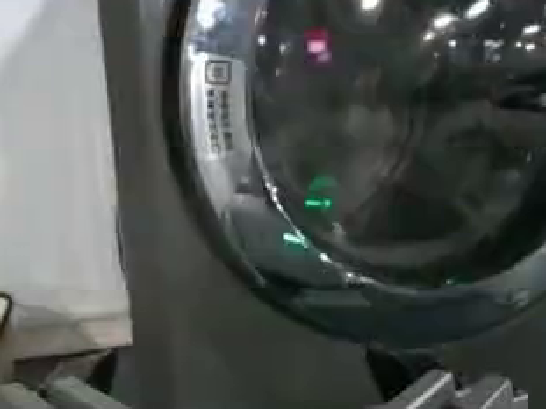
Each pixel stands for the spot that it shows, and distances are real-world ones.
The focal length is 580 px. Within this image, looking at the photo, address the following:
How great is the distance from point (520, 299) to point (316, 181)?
0.795ft

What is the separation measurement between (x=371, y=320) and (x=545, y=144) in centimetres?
27.6

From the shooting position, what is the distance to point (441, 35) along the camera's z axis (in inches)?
25.97

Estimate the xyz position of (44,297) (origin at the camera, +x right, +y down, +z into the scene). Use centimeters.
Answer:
(-49.6, 20.2, 121.3)

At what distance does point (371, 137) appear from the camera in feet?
2.150

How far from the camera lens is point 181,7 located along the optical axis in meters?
0.567

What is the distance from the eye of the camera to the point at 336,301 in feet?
1.926

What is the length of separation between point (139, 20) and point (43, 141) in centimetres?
69.0

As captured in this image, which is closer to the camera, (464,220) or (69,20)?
(464,220)

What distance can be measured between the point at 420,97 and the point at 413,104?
0.011 meters

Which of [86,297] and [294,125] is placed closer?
[294,125]

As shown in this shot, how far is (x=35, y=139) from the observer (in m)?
1.158

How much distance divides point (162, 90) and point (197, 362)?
0.933 ft

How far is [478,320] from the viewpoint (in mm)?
608

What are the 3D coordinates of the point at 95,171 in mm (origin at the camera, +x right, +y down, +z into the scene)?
(-383, -72, 1222)

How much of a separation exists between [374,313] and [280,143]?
202 mm

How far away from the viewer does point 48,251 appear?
1.202m

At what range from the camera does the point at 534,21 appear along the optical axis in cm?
66.6

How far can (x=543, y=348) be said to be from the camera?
72.3 cm

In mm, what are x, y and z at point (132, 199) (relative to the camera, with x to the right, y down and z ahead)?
(-144, -5, 583)
